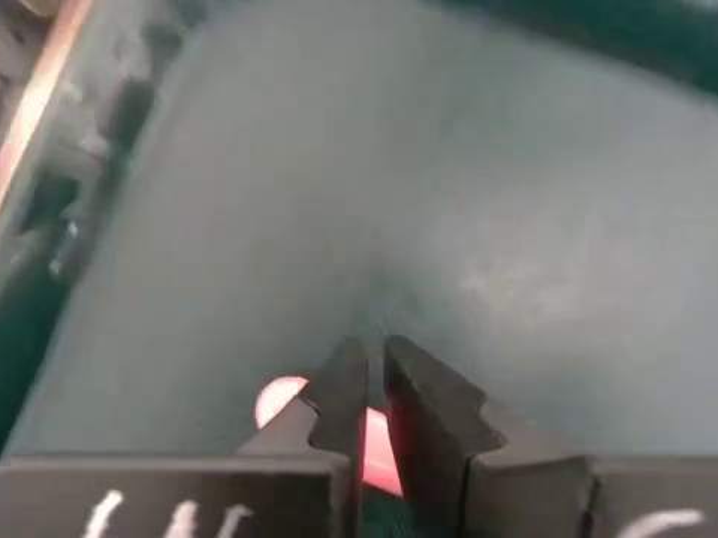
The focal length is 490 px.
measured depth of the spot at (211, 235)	139 mm.
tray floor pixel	(518, 224)
